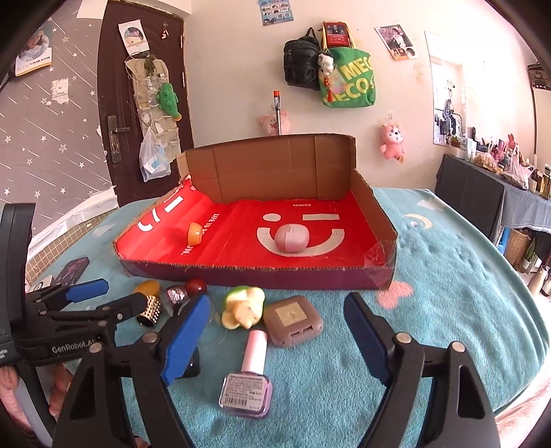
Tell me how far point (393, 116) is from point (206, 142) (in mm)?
1324

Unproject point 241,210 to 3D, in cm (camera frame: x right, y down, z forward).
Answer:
(-6.8, -5.7, 40.7)

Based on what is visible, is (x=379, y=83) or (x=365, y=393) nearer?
(x=365, y=393)

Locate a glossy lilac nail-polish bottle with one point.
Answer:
(249, 383)

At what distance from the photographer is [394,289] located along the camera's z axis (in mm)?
206

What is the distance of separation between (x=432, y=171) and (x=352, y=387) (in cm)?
156.6

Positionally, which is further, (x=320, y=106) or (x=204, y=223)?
(x=320, y=106)

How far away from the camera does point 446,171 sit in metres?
1.003

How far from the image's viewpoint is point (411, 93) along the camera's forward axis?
897 millimetres

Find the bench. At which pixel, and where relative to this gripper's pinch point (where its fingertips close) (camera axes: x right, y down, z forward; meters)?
[448, 276], offset (0.224, 0.012, 0.076)

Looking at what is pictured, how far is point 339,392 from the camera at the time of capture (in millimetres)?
124

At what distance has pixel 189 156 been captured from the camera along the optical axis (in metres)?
0.416

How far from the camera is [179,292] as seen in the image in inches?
8.16

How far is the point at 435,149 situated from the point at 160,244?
1.602 meters

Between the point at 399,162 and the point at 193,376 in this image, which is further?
the point at 399,162

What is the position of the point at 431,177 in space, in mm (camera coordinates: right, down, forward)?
(1104, -437, 1158)

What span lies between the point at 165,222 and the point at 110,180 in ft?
2.403

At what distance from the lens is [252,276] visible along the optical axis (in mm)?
212

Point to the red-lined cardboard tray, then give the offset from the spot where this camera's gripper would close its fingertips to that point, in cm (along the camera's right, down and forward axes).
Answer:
(276,276), offset (-0.1, 0.0, 7.8)

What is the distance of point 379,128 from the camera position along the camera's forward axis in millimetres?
1096

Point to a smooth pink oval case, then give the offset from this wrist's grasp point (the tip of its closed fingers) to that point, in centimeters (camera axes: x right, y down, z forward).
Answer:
(291, 238), offset (1.9, -3.7, 14.3)
